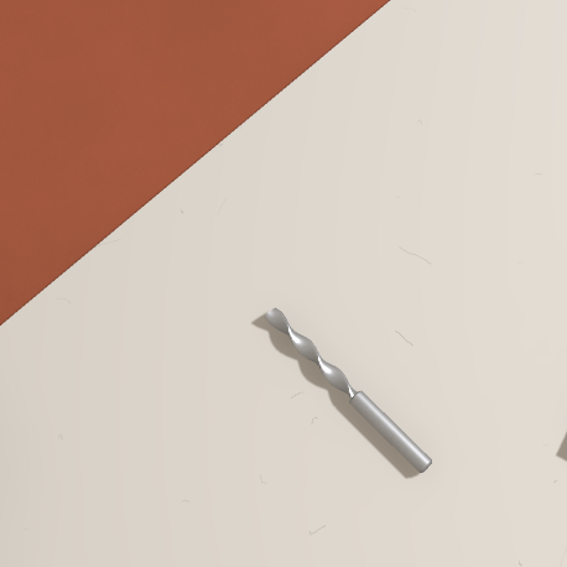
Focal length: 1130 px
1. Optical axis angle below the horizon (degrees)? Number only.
72
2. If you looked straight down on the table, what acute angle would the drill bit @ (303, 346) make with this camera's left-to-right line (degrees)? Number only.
46
